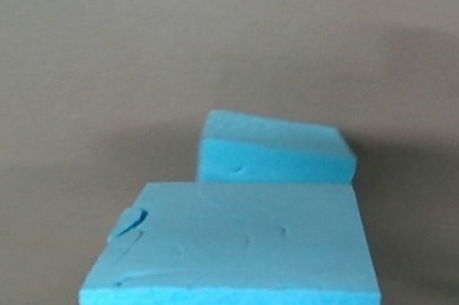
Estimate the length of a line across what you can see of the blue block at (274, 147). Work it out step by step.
True size ≈ 5.9 cm
Endpoints: (200, 145), (349, 150)
Size in pixels = √((349 - 200)² + (150 - 145)²) = 149 px
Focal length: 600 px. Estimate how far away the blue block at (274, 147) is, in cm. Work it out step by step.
Distance from the camera = focal length · true size / size in pixels = 600 · 5.9 / 149 = 23.8 cm
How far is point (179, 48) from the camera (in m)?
0.27
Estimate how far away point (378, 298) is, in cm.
12.0
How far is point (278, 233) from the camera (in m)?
0.14
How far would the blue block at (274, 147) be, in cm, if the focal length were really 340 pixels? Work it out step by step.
Distance from the camera = focal length · true size / size in pixels = 340 · 5.9 / 149 = 13.5 cm
